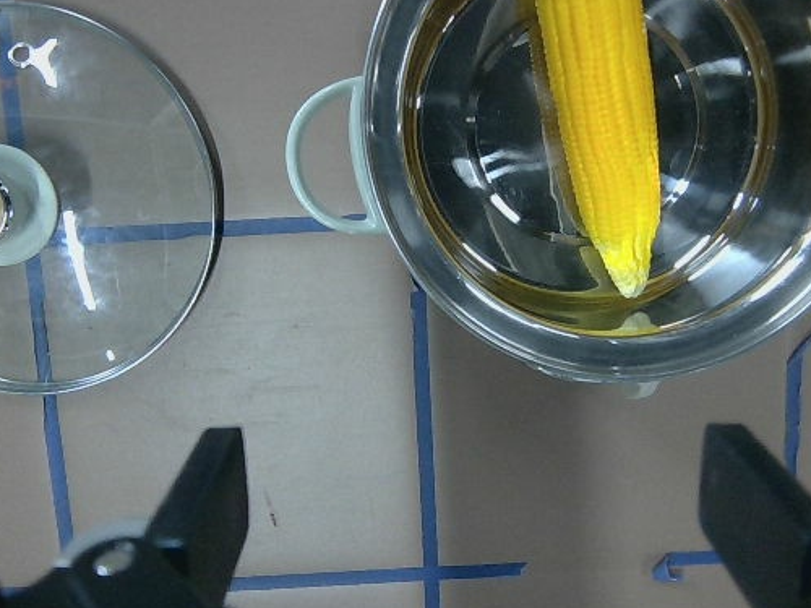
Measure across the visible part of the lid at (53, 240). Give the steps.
Actual span ~ 23.5 cm
Edges: (53, 7), (53, 391)
Apparent span = 391 - 7 = 384 px
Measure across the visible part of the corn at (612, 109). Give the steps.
Actual span ~ 4.7 cm
Edges: (558, 118), (654, 103)
Apparent span = sqrt((654 - 558)**2 + (118 - 103)**2) = 97 px
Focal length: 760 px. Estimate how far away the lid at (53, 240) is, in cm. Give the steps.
Distance from the camera = focal length * actual span / apparent span = 760 * 23.5 / 384 = 46.5 cm
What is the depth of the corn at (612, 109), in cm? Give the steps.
Distance from the camera = focal length * actual span / apparent span = 760 * 4.7 / 97 = 36.8 cm
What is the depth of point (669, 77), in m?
0.423
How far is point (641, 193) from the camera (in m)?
0.382
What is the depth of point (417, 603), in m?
0.505
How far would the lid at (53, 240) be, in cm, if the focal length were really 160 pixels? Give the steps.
Distance from the camera = focal length * actual span / apparent span = 160 * 23.5 / 384 = 9.8 cm
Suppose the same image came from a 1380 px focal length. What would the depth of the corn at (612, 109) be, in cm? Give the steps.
Distance from the camera = focal length * actual span / apparent span = 1380 * 4.7 / 97 = 66.9 cm
